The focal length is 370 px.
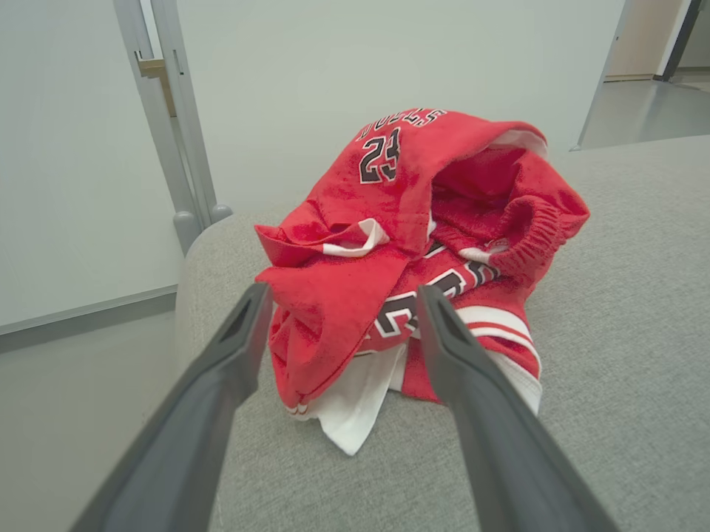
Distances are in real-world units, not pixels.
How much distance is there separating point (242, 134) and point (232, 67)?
10.8 cm

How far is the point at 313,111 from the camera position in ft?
2.170

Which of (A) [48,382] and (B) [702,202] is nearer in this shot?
(B) [702,202]

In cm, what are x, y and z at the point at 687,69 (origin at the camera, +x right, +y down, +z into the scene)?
(293.4, -173.5, 323.7)

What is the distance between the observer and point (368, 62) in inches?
25.86

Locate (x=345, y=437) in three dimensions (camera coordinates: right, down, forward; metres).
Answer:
(-0.005, 0.091, 0.192)

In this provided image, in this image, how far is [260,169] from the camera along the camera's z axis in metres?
0.678

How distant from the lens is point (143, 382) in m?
0.620

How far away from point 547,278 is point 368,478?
0.209 m

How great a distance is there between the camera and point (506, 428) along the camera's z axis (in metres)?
0.065

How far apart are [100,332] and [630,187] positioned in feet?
3.053

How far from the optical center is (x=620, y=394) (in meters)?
0.215

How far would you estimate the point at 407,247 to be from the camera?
182 millimetres

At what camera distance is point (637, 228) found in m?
0.364

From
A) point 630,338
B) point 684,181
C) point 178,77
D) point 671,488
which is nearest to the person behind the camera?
point 671,488

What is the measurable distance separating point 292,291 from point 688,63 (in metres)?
4.605

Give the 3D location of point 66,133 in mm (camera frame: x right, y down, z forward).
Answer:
(-446, -206, 520)

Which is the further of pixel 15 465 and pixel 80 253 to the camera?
pixel 80 253

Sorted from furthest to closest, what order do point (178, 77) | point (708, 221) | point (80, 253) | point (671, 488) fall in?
point (80, 253), point (178, 77), point (708, 221), point (671, 488)

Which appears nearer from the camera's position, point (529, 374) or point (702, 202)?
point (529, 374)

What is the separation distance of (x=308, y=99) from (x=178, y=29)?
8.98 inches

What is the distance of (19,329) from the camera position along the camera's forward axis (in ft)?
2.114

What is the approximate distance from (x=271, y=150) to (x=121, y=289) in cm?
40.7
